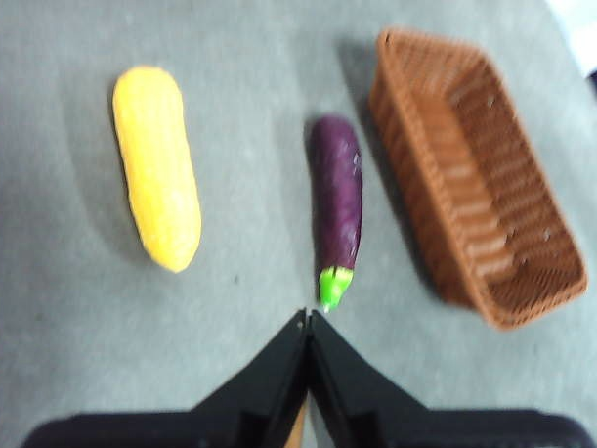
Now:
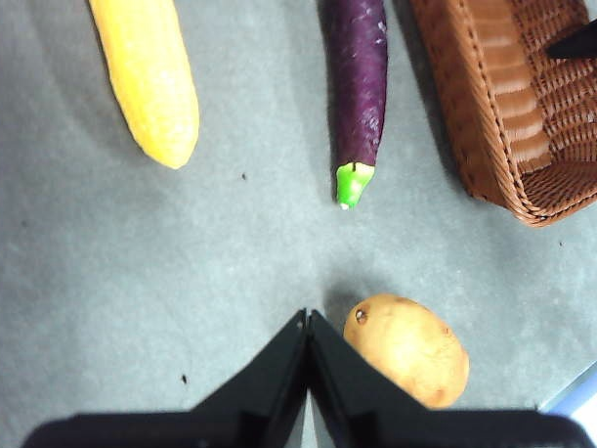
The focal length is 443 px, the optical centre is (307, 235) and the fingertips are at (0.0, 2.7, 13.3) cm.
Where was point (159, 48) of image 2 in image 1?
[173, 174]
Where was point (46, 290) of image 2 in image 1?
[51, 378]
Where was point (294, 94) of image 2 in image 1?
[283, 212]
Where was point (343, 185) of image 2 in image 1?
[325, 289]
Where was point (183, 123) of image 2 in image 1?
[187, 234]
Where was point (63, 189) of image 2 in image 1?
[78, 288]
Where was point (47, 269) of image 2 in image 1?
[54, 358]
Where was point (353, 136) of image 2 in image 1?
[333, 247]
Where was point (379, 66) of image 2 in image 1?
[355, 191]
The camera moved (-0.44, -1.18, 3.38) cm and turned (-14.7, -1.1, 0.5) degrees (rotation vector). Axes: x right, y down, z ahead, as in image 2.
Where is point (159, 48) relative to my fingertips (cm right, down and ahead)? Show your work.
In image 1: (173, 174)
Lens distortion: small, but the shift is too small to rely on once the turn is undone
Depth by eye ~ 22.3 cm
Right of the camera = (x - centre x) * depth / focal length = (159 - 307) * 22.3 / 443 = -7.5 cm
Down from the camera = (y - centre y) * depth / focal length = (48 - 235) * 22.3 / 443 = -9.4 cm
Offset = (right, down, depth) - fingertips = (-7.5, -9.4, 22.3) - (0.0, 2.7, 13.3) = (-7.5, -12.1, 9.0) cm
Between the fingers? no
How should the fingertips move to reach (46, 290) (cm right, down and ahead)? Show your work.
In image 1: (51, 378)
Lens distortion: small
Corrected for the turn = (51, 378) rotated by (14.7, 1.1, -0.5) degrees = (75, 261)
Shift in x = 75 - 46 = 29 px
Pixels from centre = 75 - 307 = -232 px
Depth = (focal length * move right - pixels from centre * move ahead) / shift = (443 * (-0.44) - (-232) * 3.38) / 29 = (-194.92 - (-784.16)) / 29 = 589.24 / 29 = 20.3 cm
Right of the camera = (x - centre x) * depth / focal length = (46 - 307) * 20.3 / 443 = -12.0 cm
Down from the camera = (y - centre y) * depth / focal length = (290 - 235) * 20.3 / 443 = 2.5 cm
Offset = (right, down, depth) - fingertips = (-12.0, 2.5, 20.3) - (0.0, 2.7, 13.3) = (-12.0, -0.2, 7.0) cm
Between the fingers? no
